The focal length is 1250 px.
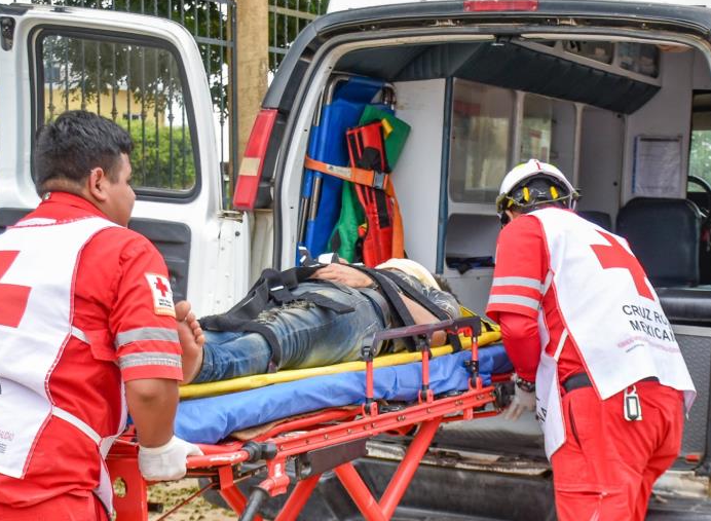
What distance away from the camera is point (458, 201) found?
656 centimetres

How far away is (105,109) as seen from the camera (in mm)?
6526

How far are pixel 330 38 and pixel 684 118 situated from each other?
11.8ft

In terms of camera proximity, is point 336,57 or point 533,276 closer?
point 533,276

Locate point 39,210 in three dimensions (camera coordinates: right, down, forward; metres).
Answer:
(-0.70, -0.11, 2.79)

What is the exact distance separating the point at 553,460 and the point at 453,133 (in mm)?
3001

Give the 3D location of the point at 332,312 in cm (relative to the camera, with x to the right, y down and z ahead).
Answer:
(-7, 15, 358)

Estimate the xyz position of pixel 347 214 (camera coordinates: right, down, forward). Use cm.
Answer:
(-3, -21, 571)

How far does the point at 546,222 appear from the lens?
398 centimetres

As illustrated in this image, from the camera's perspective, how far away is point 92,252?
2.64m

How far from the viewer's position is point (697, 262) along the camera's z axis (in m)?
6.49

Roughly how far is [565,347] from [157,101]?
109 inches

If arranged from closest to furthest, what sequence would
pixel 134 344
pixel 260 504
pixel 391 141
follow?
pixel 134 344, pixel 260 504, pixel 391 141

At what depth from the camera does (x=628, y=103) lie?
768 cm

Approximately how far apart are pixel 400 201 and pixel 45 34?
2.23 meters

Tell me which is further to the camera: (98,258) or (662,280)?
(662,280)

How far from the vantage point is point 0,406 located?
2550 mm

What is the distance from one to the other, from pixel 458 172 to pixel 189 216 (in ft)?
7.20

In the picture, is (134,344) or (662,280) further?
(662,280)

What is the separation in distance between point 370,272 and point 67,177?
1329 mm

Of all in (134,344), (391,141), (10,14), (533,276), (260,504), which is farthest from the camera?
(391,141)

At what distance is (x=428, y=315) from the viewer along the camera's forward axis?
3914mm

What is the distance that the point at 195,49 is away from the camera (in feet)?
15.2
